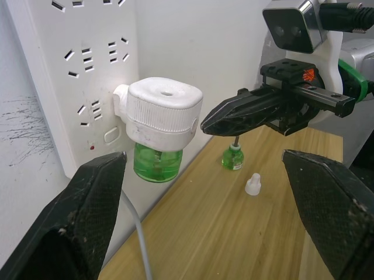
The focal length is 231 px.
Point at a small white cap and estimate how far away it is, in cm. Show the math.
Position in the image: (253, 184)
Edge pixels: (252, 174), (252, 195)
Size in the image = 195 − 174 = 21 px
Physical size ≈ 4.0 cm
Depth = focal length × physical size / size in the image = 231 × 4.0 / 21 = 44.0 cm
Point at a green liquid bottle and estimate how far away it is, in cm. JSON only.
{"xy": [156, 166], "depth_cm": 18.7}
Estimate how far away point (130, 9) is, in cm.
17.6
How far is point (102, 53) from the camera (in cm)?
16.8
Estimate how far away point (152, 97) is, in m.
0.160
